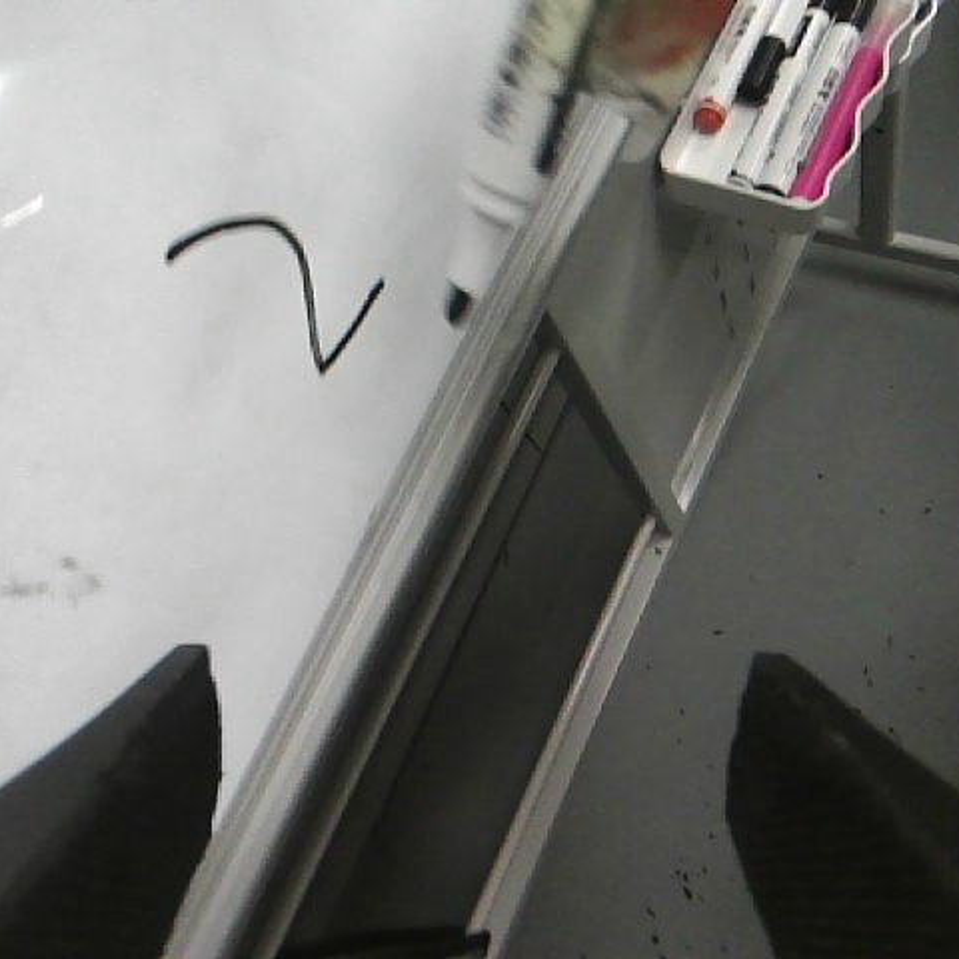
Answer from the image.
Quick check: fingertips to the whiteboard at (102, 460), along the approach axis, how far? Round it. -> 0.15 m
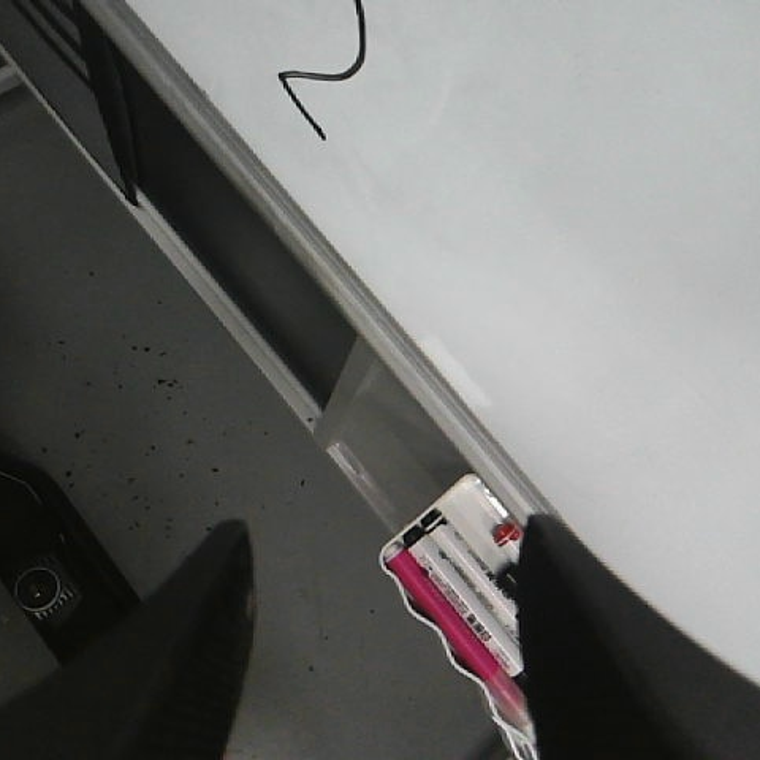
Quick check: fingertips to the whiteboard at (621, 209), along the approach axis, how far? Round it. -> 0.18 m
